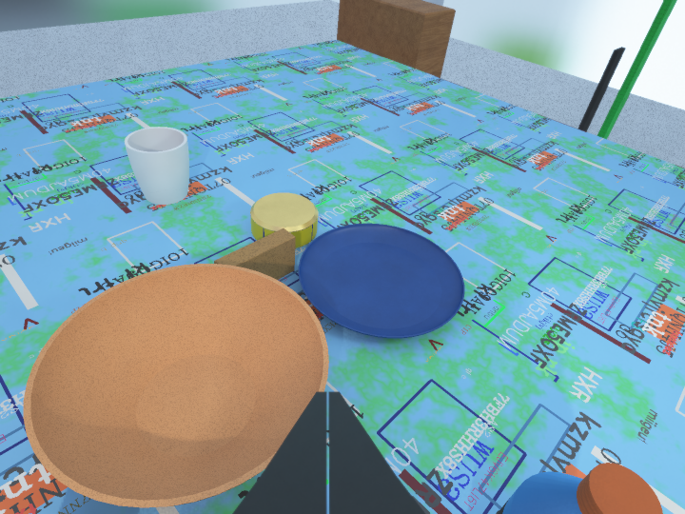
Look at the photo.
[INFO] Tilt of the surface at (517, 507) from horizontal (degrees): 59
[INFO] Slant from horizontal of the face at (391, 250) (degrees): 0
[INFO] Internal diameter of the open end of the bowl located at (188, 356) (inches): 8.2
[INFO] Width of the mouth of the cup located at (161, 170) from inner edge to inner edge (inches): 2.7
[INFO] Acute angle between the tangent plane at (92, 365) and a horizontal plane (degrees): 46
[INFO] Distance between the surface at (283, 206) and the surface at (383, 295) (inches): 6.9
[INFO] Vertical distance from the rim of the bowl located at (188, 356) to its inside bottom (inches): 2.4
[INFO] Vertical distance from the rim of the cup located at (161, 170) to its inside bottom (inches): 3.1
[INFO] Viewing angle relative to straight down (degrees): 50
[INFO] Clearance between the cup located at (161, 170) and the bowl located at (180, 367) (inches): 7.8
